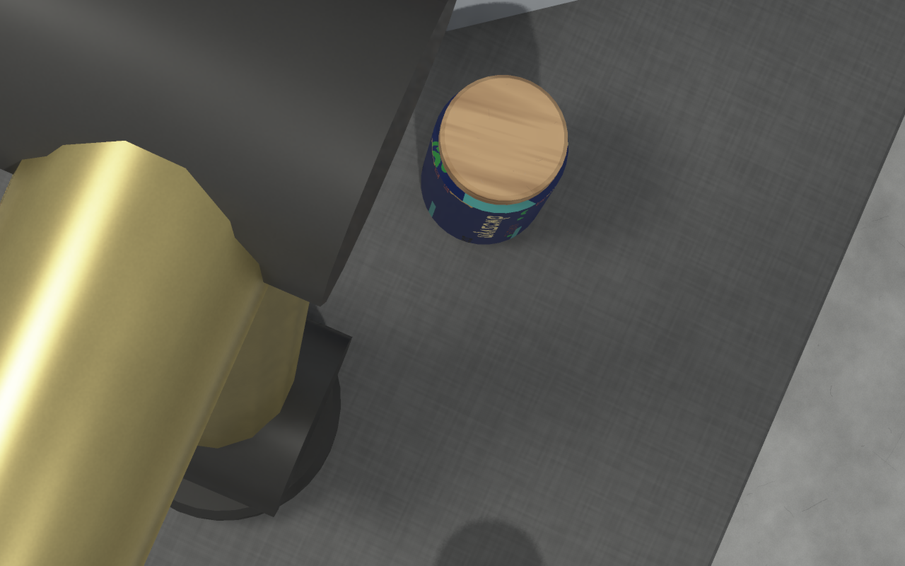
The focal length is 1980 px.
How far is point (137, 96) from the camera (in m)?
0.453
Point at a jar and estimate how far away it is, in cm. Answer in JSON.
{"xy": [493, 159], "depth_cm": 92.8}
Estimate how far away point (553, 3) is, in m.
1.056
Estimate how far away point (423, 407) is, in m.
1.025
